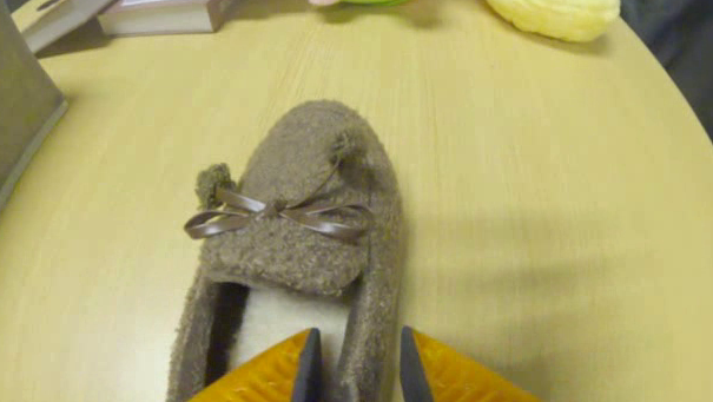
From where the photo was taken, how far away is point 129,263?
209mm

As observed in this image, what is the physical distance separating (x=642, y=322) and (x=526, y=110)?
0.682ft

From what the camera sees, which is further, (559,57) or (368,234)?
(559,57)

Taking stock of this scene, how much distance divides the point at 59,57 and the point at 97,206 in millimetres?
300

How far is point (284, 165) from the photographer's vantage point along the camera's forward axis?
0.605 feet

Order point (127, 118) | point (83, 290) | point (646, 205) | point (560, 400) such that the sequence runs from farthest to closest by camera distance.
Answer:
point (127, 118)
point (646, 205)
point (83, 290)
point (560, 400)

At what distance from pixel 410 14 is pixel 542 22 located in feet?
0.488

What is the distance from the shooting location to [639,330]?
0.180 m

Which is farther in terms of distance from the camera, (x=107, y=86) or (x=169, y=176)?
(x=107, y=86)

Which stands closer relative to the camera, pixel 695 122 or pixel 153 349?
pixel 153 349

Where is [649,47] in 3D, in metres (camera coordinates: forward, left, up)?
(0.616, -0.657, 0.390)

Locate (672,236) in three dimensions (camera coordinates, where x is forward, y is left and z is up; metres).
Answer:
(0.216, -0.234, -0.033)

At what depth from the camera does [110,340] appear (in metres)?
0.181

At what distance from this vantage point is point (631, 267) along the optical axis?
20.5cm

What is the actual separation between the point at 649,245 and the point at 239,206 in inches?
10.36

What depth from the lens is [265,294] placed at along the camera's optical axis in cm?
19.5

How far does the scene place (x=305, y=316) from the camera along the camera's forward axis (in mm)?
189

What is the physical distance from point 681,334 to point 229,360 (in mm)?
281

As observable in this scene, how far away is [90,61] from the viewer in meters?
0.332

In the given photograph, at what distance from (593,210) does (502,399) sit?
0.191m

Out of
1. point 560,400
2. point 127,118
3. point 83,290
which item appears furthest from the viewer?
point 127,118

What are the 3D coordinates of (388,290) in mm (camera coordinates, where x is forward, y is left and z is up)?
(169, -14, -46)

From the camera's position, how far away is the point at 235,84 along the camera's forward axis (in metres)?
0.305
